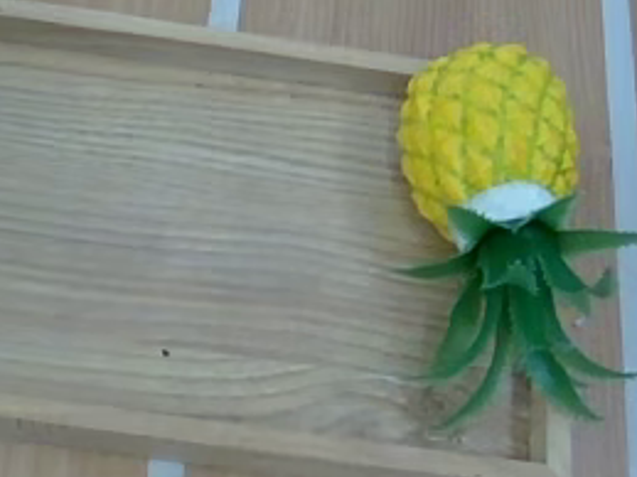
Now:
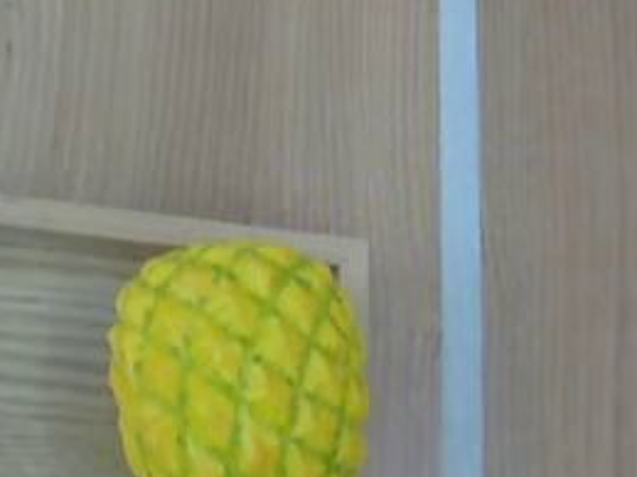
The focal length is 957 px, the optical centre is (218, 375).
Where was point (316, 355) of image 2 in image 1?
[547, 99]
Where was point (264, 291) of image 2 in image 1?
[513, 63]
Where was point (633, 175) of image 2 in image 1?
out of view
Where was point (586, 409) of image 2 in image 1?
out of view
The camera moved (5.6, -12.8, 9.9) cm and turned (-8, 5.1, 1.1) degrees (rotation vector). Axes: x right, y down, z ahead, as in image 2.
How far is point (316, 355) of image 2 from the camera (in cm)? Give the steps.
Match in image 1: (547, 99)
Lens distortion: small
With the camera's turn undone = (547, 99) rotated by (8, -5.1, -1.1) degrees = (462, -49)
Parallax in y = -49 - 355 = -404 px
Pixels from centre = -49 - 375 = -424 px
Depth = (focal length * move down - pixels from centre * move ahead) / parallax = (957 * (-12.8) - (-424) * 9.9) / (-404) = (-12249.6 - (-4197.6)) / (-404) = -8052 / (-404) = 19.9 cm
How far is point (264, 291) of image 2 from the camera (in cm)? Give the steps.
Match in image 1: (513, 63)
Lens distortion: small
With the camera's turn undone = (513, 63) rotated by (8, -5.1, -1.1) degrees = (428, -89)
Parallax in y = -89 - 291 = -380 px
Pixels from centre = -89 - 375 = -464 px
Depth = (focal length * move down - pixels from centre * move ahead) / parallax = (957 * (-12.8) - (-464) * 9.9) / (-380) = (-12249.6 - (-4593.6)) / (-380) = -7656 / (-380) = 20.1 cm
